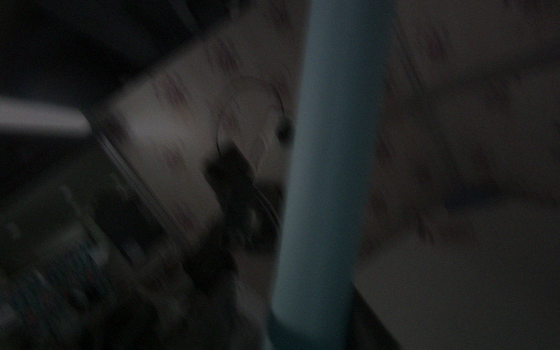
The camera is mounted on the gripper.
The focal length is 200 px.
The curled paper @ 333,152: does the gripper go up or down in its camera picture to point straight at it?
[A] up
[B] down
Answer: A
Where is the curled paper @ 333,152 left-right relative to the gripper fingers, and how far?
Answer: 1.6 cm right
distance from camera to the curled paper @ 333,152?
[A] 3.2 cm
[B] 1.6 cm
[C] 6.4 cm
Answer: C
